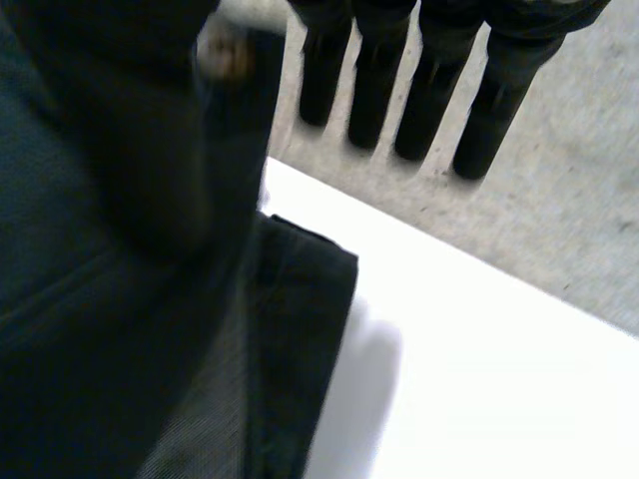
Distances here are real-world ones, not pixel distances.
line length the spot at (x=480, y=248) to the spot at (x=323, y=167):
0.22 m.
depth of the spot at (x=630, y=90):
0.40 m.
the spot at (x=480, y=248) camera range:
0.48 m.
the spot at (x=607, y=211)/the spot at (x=323, y=167) closer to camera:
The spot at (x=607, y=211).
the spot at (x=510, y=227) distance from lens:
0.46 m.
the spot at (x=566, y=83) range from camera:
0.41 m.
